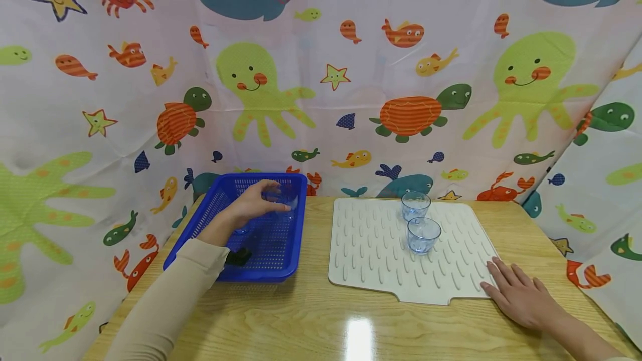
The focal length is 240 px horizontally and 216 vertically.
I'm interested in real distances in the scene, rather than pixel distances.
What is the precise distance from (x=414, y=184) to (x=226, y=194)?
0.56 m

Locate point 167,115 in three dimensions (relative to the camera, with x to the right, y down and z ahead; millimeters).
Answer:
(-363, -172, 581)

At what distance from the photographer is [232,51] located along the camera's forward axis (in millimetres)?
522

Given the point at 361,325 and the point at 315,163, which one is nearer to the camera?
the point at 361,325

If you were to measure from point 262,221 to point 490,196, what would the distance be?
0.68 metres

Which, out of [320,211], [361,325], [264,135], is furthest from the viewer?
[320,211]

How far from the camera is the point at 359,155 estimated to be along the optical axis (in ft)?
2.21

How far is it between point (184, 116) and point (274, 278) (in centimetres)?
50.5

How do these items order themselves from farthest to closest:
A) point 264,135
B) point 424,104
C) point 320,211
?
1. point 320,211
2. point 264,135
3. point 424,104

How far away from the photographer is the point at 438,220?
26.33 inches

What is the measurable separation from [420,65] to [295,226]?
46.9cm

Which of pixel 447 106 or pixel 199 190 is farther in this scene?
pixel 199 190

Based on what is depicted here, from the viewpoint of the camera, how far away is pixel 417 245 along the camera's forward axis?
22.67 inches

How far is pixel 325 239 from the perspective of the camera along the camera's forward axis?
2.090 feet

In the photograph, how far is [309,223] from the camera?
0.69 m

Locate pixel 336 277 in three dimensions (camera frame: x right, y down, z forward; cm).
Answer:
(3.8, 24.4, 55.3)

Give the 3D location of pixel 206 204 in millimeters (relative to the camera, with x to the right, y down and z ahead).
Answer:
(-289, 68, 621)

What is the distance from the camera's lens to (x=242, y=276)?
17.81 inches

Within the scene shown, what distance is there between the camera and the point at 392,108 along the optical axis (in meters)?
0.57

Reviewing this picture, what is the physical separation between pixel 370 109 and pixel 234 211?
40.3 centimetres

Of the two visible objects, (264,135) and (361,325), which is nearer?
(361,325)

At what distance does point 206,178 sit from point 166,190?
15.9cm

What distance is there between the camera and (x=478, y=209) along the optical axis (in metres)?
0.72
